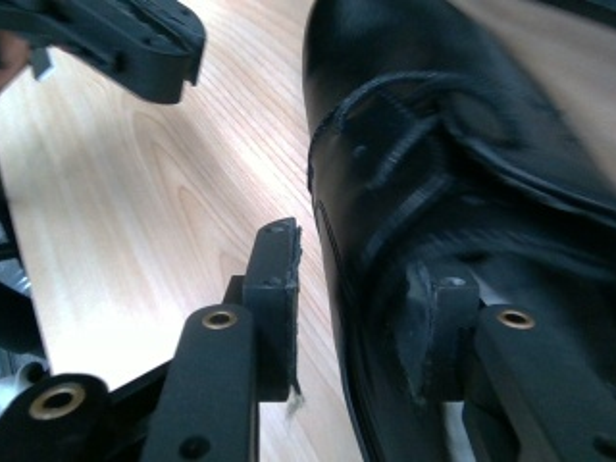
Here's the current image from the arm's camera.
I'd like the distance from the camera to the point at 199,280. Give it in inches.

9.0 inches

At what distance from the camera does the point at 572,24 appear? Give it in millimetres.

200 millimetres

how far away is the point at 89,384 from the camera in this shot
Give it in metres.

0.060 metres

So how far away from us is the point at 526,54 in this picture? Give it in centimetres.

20.4 centimetres

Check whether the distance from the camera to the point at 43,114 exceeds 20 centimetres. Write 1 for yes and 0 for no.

1

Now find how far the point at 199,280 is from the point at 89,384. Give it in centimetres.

17.2 centimetres

